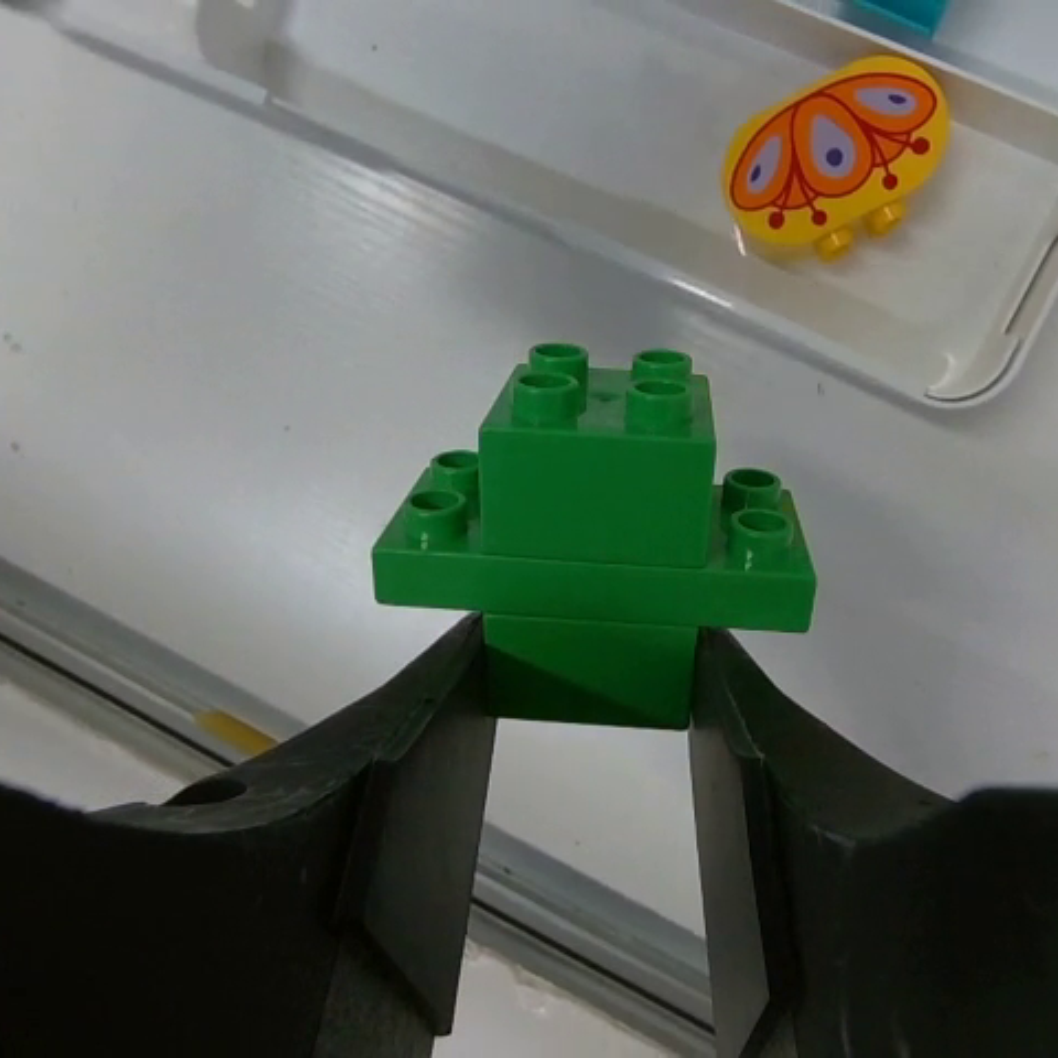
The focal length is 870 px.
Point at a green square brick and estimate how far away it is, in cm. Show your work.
Location: (602, 479)
Edges: (482, 459), (713, 472)
Apparent size = √((713 − 482)² + (472 − 459)²) = 231 px
Physical size ≈ 3.1 cm
Distance = focal length × physical size / apparent size = 870 × 3.1 / 231 = 11.7 cm
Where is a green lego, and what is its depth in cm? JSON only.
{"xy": [594, 585], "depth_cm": 12.2}
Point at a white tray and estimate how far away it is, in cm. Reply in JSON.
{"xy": [585, 120], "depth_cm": 27.9}
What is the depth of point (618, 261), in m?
0.284
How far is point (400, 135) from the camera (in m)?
0.290
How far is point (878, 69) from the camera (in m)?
0.232
